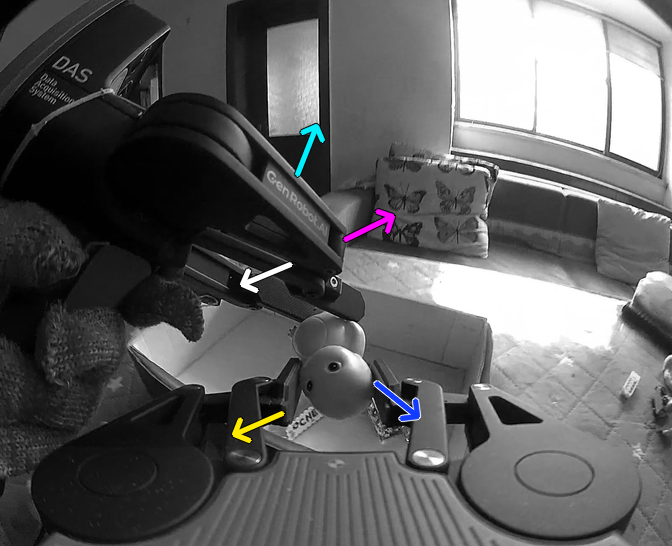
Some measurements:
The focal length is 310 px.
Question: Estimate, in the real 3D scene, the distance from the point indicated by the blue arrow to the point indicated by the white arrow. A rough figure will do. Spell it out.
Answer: twelve centimetres

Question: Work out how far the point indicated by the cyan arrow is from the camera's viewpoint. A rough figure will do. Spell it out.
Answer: two hundred eleven centimetres

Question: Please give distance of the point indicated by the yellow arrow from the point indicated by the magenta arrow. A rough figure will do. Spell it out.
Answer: one hundred fifty-one centimetres

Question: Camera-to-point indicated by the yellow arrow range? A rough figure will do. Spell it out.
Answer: six centimetres

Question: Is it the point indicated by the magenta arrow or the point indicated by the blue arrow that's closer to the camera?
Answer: the point indicated by the blue arrow

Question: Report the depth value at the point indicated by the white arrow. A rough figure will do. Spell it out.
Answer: sixteen centimetres

